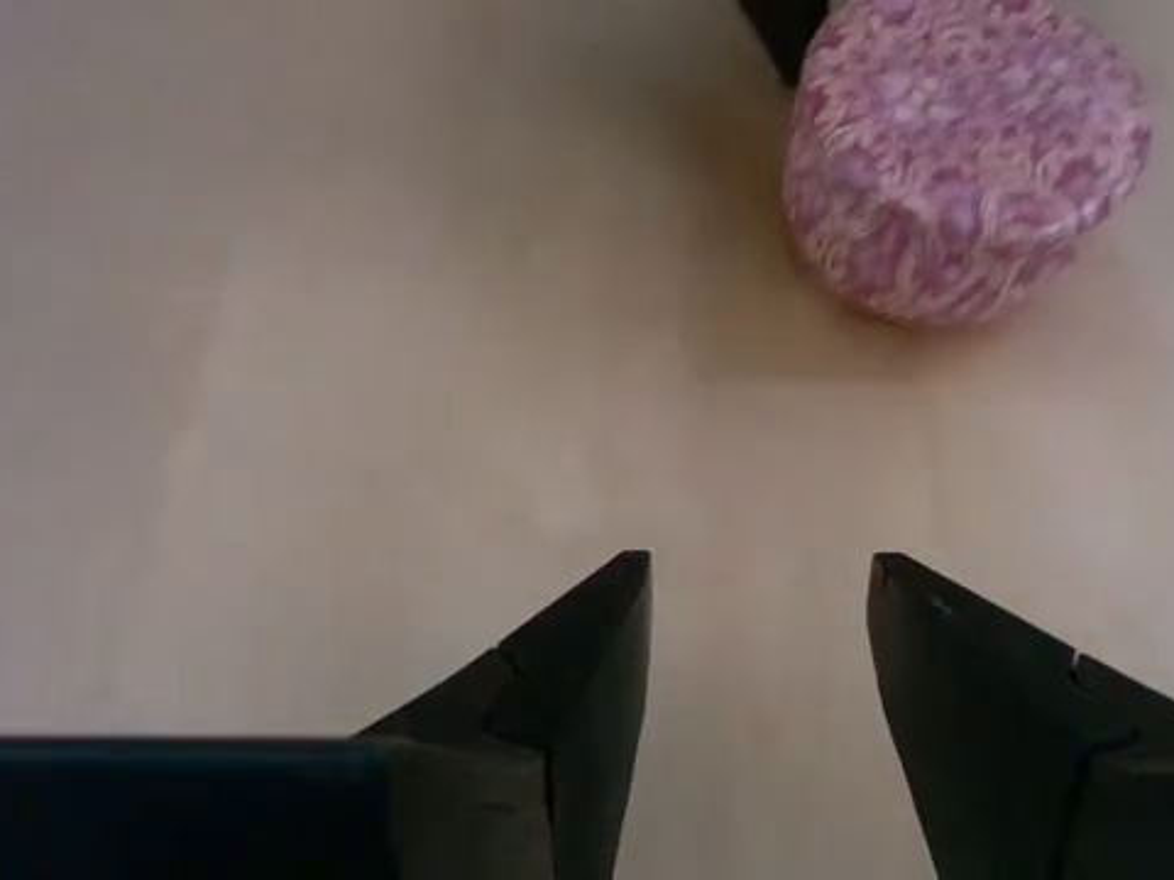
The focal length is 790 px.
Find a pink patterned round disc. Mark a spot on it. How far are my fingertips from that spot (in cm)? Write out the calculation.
Where the fingertips would meet: pixel (758, 587), depth ≈ 11.0 cm
Pink patterned round disc: pixel (967, 123), depth ≈ 14.2 cm
Forward = object depth − fingertip depth = 14.2 − 11.0 = 3.2 cm
Right of the fingertips ≈ 4.1 cm
Down from the fingertips ≈ -7.8 cm
Straight-line distance = √(forward² + right² + down²) = √(3.2² + 4.1² + (-7.8)²) = 9.4 cm
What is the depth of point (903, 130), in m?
0.141
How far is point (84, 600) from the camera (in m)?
0.134
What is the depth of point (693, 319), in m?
0.165
